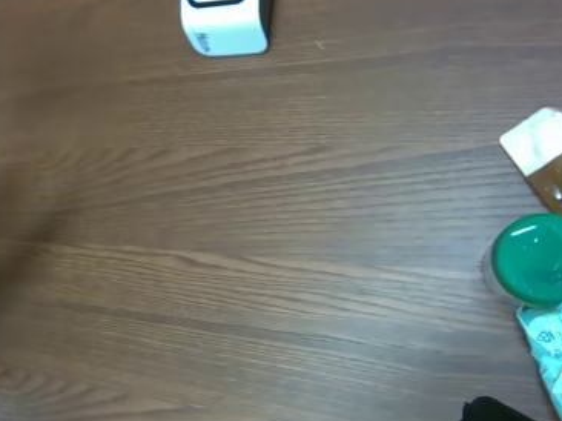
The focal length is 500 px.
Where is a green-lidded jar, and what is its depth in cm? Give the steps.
Position in the image: (542, 254)
Opposite edges: (541, 214), (541, 306)
Size in pixels = 306 - 214 = 92 px
Physical size ≈ 6.6 cm
Distance from the camera = focal length · physical size / size in pixels = 500 · 6.6 / 92 = 35.9 cm
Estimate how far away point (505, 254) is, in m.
0.36
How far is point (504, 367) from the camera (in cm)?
42.5
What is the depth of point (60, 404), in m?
0.59
